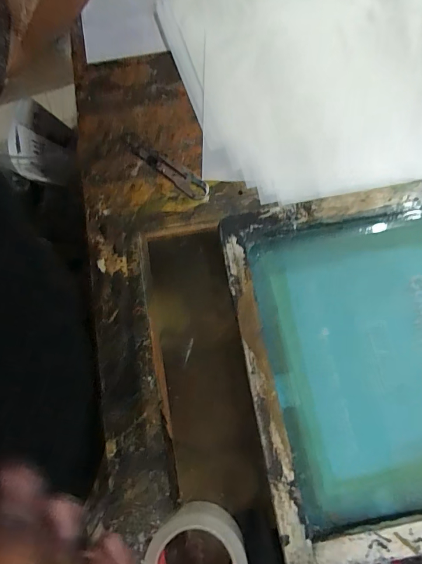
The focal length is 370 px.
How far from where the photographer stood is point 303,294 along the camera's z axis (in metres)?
0.486

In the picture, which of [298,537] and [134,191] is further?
[134,191]

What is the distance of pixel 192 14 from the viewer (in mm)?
611

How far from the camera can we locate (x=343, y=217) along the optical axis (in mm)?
486

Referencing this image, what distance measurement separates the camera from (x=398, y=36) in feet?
1.859

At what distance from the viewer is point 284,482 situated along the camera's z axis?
383 millimetres

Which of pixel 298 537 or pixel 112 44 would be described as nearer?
pixel 298 537

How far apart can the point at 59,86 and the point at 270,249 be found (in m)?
1.654

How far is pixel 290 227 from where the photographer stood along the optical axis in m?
0.484

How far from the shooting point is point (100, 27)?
622 mm

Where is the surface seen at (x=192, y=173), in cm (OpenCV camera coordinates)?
(-2.6, -15.4, 53.8)

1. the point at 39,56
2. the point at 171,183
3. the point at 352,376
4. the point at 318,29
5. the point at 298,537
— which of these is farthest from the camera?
the point at 39,56

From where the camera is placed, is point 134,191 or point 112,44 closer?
point 134,191

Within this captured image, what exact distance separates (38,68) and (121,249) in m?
1.592

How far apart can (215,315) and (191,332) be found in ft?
0.191

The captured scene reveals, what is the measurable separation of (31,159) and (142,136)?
0.365 metres

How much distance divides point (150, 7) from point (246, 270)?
0.475 m

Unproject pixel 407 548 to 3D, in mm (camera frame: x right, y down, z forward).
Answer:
(199, 269, 360)

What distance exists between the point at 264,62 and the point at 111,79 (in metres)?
0.243

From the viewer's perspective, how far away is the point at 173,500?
41.2cm

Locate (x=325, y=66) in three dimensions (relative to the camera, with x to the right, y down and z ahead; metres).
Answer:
(0.177, -0.329, 0.584)

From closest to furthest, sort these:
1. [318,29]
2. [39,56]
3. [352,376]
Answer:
1. [352,376]
2. [318,29]
3. [39,56]

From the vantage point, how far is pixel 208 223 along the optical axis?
0.516 m
